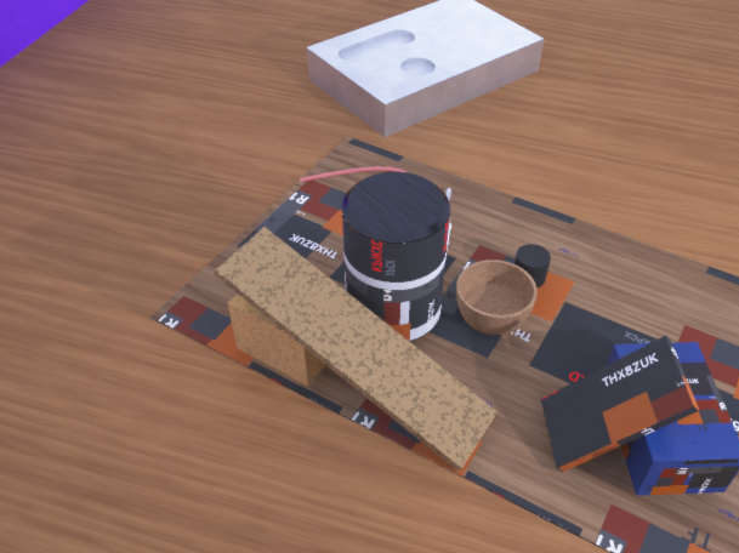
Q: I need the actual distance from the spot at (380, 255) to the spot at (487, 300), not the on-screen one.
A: About 0.129 meters
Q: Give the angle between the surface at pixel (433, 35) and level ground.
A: About 0°
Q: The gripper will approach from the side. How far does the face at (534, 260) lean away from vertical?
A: About 89°
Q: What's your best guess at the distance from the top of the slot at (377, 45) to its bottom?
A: About 0.006 meters
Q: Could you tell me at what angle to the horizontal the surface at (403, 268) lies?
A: About 90°
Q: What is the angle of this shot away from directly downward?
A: About 45°
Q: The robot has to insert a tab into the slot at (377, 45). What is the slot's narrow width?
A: About 0.034 meters
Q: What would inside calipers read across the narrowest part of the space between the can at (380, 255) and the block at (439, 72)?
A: About 0.199 meters
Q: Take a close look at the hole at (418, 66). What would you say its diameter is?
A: About 0.036 meters
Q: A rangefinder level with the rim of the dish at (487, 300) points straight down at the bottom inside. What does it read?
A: About 0.021 meters
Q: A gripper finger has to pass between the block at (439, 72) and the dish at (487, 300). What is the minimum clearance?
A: About 0.220 meters
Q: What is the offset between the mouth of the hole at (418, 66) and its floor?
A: About 0.005 meters
